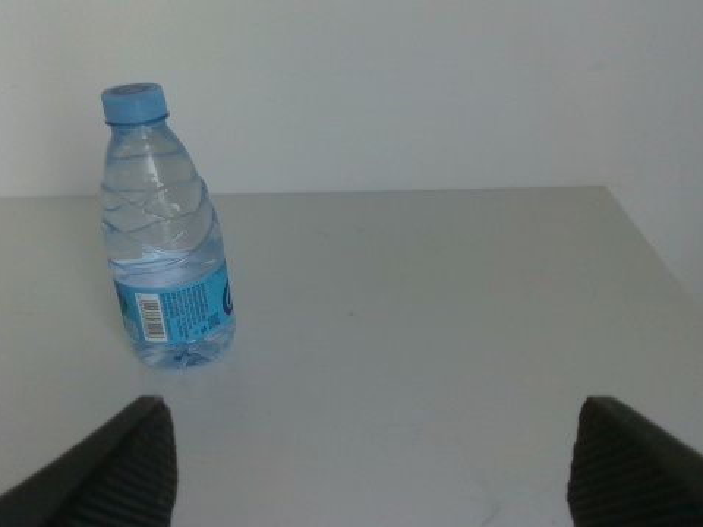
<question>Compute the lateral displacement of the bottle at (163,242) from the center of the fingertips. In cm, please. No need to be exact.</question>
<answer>left by 10 cm</answer>
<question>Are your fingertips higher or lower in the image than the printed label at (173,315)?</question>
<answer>lower</answer>
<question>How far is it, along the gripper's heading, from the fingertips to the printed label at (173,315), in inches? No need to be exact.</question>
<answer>10 in</answer>
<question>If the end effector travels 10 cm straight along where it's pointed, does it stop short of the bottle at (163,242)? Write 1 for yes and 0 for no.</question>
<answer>1</answer>
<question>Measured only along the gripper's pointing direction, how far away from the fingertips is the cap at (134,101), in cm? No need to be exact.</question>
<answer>24 cm</answer>
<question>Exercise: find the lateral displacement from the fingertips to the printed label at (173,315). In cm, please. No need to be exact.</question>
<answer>left by 10 cm</answer>
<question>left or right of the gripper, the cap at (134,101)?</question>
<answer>left</answer>
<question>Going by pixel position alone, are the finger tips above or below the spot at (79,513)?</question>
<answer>above</answer>
